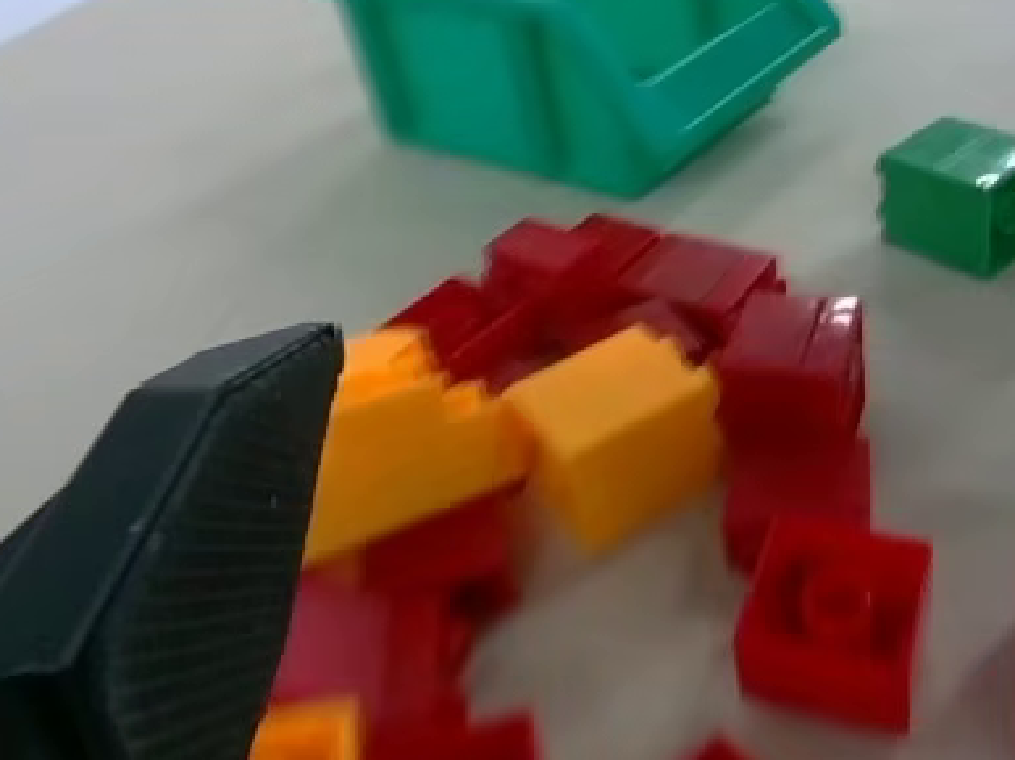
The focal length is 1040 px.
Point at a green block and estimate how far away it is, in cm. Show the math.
Location: (966, 190)
Edge pixels: (946, 263), (980, 127)
Span in the image = sqrt((980 - 946)**2 + (263 - 127)**2) = 140 px
Physical span ~ 3.8 cm
Depth = focal length * physical span / span in the image = 1040 * 3.8 / 140 = 28.2 cm
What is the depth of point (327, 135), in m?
0.44
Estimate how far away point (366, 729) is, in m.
0.16
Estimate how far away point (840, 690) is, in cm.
16.8
